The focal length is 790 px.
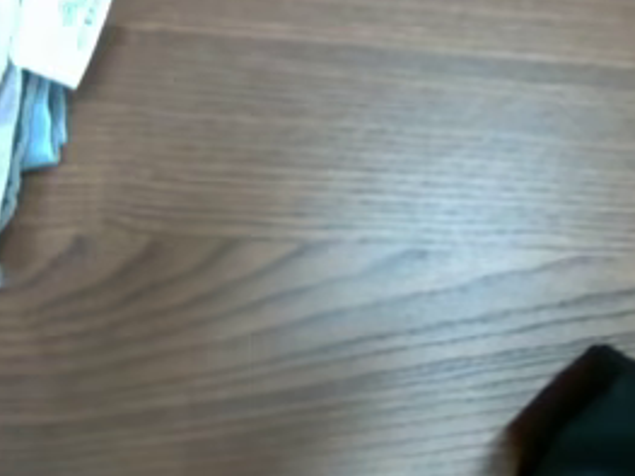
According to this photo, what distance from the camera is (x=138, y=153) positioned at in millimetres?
368

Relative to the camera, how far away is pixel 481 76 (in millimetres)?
372

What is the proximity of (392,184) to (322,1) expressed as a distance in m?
0.088

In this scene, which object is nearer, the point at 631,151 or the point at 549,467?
the point at 549,467

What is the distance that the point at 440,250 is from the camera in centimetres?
36.6

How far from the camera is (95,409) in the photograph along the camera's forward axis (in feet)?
1.183

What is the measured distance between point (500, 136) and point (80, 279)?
7.78 inches

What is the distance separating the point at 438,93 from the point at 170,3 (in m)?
0.123

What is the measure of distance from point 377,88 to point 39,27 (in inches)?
5.43

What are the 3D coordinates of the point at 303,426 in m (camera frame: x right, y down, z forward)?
(-0.006, 0.086, 0.360)

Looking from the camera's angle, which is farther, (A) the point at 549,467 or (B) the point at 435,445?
(B) the point at 435,445

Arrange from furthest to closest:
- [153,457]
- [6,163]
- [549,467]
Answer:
[153,457]
[549,467]
[6,163]

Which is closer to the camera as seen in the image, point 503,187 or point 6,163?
point 6,163

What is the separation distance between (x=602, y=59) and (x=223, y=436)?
25.2 centimetres

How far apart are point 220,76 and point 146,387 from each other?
0.462 feet

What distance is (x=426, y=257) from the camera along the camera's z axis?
0.366 metres

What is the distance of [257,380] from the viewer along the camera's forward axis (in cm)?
36.2

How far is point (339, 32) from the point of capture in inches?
14.66

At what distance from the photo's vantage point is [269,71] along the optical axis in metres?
0.371

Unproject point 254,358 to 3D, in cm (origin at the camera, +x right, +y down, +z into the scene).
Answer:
(-2.7, 5.4, 36.2)

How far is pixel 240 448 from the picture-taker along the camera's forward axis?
36.0cm

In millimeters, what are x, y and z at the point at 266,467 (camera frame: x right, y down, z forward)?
(-22, 104, 359)

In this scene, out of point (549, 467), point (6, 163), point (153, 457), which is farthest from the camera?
point (153, 457)
